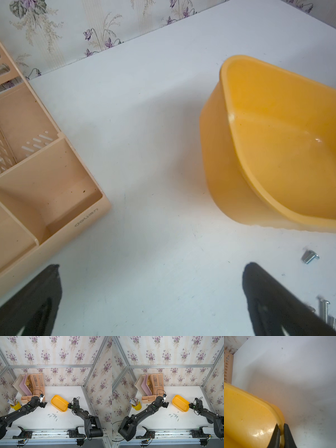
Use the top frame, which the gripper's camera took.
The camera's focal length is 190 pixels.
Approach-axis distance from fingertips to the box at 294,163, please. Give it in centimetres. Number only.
18.5
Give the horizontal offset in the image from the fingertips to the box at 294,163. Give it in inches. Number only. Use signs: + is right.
8.1
